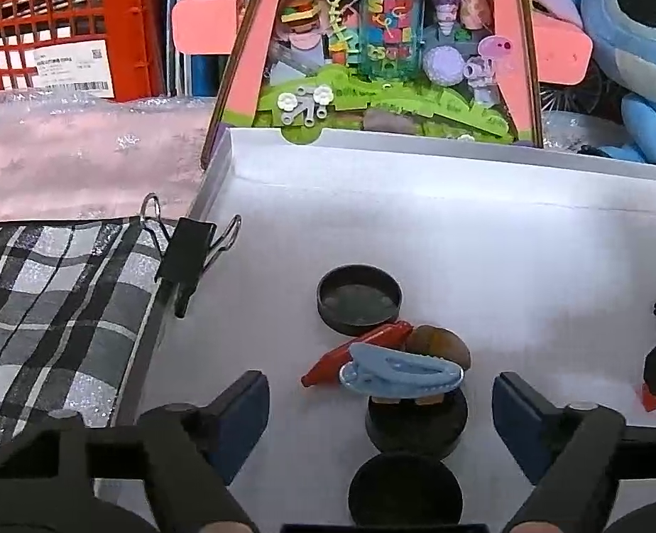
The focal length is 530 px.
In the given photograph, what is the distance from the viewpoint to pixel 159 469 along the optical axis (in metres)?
0.077

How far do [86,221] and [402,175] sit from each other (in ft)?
0.512

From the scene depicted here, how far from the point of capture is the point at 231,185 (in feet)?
0.813

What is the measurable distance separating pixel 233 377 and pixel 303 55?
0.157m

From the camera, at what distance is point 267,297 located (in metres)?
0.206

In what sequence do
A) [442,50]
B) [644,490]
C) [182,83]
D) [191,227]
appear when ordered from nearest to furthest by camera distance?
[644,490], [191,227], [442,50], [182,83]

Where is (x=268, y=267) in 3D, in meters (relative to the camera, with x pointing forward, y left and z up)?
(0.216, 0.025, 0.000)

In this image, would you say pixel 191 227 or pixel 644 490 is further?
pixel 191 227

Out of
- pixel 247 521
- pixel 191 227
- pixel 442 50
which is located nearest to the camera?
pixel 247 521

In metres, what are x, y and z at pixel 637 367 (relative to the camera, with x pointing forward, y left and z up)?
(0.187, -0.124, -0.042)

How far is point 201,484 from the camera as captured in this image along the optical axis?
0.239 feet

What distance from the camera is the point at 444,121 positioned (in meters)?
0.254

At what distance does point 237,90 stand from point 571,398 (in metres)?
0.200

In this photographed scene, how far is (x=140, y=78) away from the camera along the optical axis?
0.322 metres

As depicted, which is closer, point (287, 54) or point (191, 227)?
point (191, 227)

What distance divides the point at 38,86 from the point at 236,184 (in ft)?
0.675

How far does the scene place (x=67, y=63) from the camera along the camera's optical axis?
0.316m

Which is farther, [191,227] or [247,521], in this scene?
[191,227]

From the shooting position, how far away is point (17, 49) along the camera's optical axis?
1.010 ft

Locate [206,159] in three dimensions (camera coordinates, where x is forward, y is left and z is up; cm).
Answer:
(25.3, 6.1, 5.2)

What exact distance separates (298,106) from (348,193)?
5.0 centimetres

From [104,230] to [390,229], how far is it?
134 millimetres

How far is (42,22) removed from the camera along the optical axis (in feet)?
0.969
